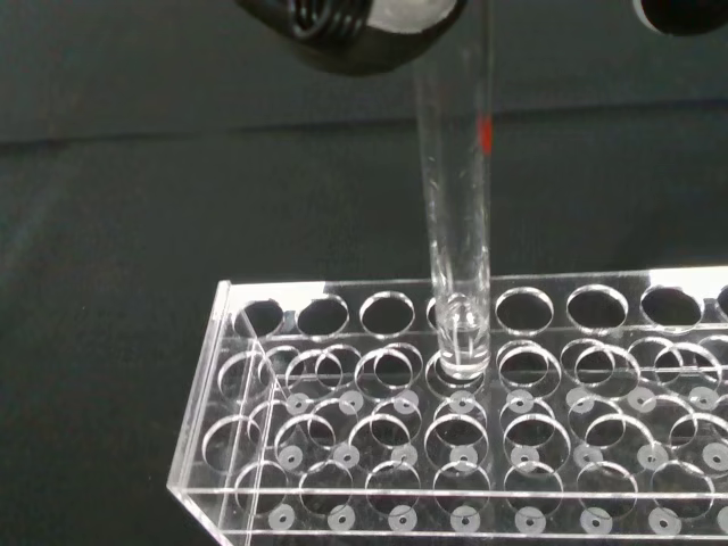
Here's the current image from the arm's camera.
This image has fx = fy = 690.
[request] Measure the straight-line distance from the spot at column 592, row 262 to the rack at column 215, row 375. (Unit: metres) Digits only.
[reply] 0.191
[request] The spot at column 25, row 462 closer than the rack at column 215, row 375?
[reply] no
[request] How far is the spot at column 187, row 148 from me, looking through this camera in metres? Digits only.
[reply] 0.435
[request] What's the z-distance of the spot at column 592, row 262 from the camera in metres? Digits only.
[reply] 0.336
[request] Quick one: depth of the spot at column 329, row 137 in metres? Digits only.
[reply] 0.424
